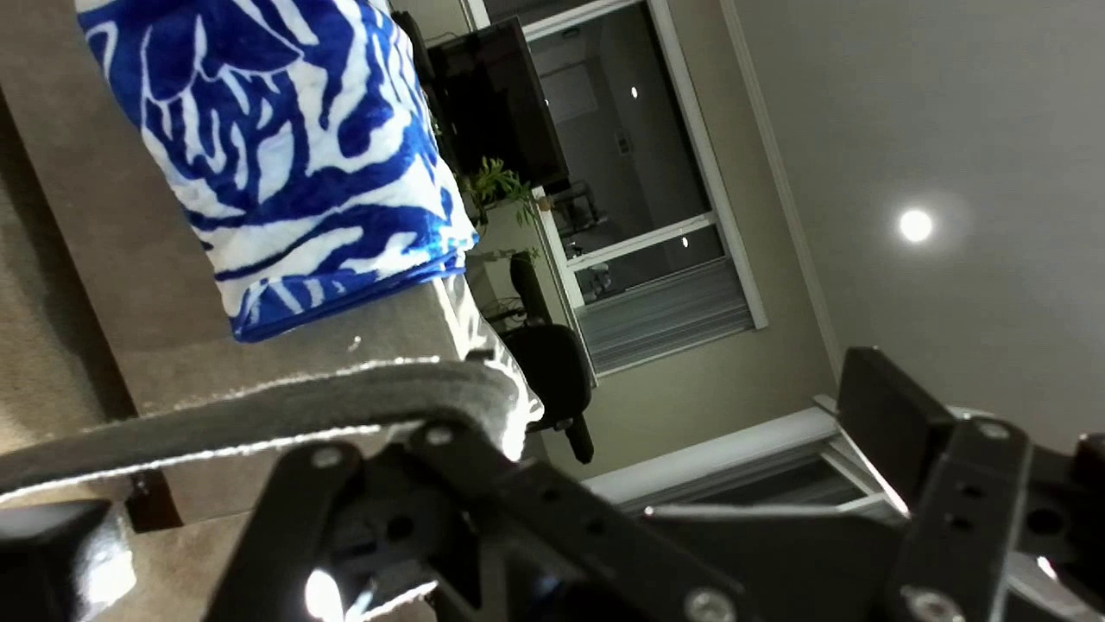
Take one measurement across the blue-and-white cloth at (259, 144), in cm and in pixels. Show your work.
Actual size ≈ 44.0 cm
Endpoints: (166, 177), (419, 89)
Size in the image = √((419 - 166)² + (177 - 89)²) = 268 px
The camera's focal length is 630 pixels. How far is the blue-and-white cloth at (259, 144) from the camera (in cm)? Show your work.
Depth = focal length · actual size / size in the image = 630 · 44.0 / 268 = 103.4 cm
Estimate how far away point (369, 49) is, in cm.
102.3
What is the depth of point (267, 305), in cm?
101.3
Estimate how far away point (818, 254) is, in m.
3.63
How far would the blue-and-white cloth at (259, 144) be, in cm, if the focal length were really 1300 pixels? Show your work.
Depth = focal length · actual size / size in the image = 1300 · 44.0 / 268 = 213.4 cm
